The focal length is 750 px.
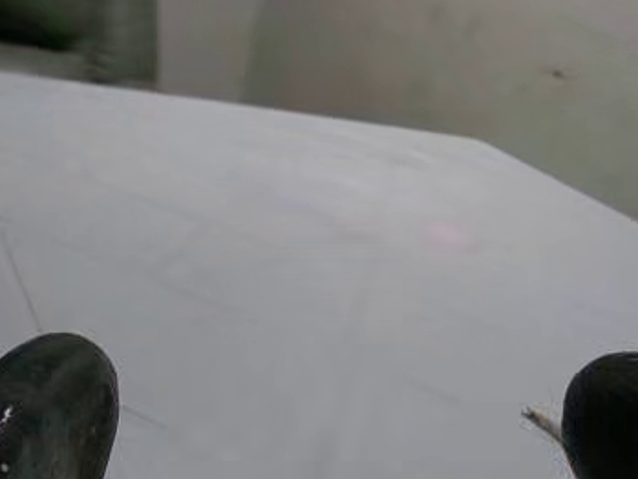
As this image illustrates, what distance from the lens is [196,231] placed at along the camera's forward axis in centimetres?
47.9

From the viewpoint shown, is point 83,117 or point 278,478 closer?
point 278,478

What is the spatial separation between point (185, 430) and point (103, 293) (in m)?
0.116

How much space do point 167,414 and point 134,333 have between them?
0.211 feet

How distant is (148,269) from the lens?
0.404 metres

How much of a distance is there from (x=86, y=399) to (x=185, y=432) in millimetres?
190

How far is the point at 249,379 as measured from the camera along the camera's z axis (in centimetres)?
32.1

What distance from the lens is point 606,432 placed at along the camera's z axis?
9.3 centimetres

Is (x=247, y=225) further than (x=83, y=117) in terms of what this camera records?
No

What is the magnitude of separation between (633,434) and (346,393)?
251 millimetres

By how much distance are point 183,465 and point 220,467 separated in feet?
0.043

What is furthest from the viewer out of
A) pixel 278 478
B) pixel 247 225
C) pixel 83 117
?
pixel 83 117

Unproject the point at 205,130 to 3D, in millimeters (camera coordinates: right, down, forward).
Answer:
(-112, -107, 747)

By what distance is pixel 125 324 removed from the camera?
1.108ft

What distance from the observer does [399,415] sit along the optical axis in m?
0.327

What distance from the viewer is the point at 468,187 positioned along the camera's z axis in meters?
0.803

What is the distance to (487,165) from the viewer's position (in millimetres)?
933

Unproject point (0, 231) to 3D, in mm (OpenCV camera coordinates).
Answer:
(-173, -4, 399)

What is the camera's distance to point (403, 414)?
330 millimetres

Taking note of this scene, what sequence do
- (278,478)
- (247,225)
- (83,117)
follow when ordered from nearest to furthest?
(278,478), (247,225), (83,117)

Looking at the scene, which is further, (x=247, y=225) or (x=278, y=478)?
(x=247, y=225)

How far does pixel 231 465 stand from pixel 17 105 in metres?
0.506

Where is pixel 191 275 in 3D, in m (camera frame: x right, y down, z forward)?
(-0.071, 0.021, 0.414)
